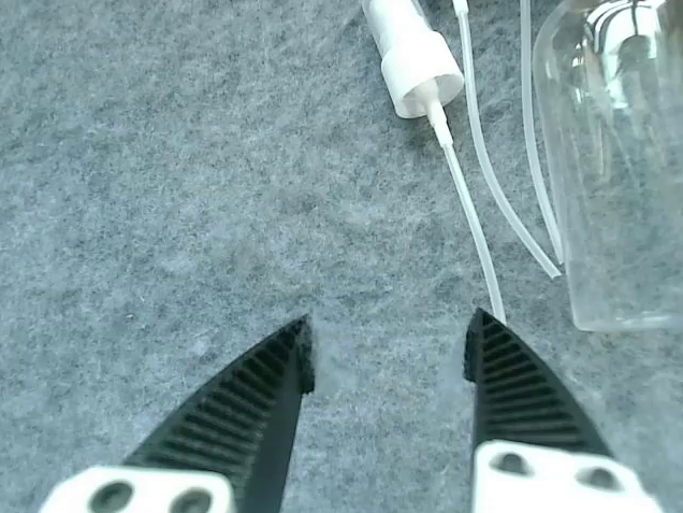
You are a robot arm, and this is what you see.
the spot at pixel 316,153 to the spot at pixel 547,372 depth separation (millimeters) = 66
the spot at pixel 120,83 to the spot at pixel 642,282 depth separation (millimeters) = 42
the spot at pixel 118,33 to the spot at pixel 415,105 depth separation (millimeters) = 36
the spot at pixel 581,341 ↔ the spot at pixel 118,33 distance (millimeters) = 201
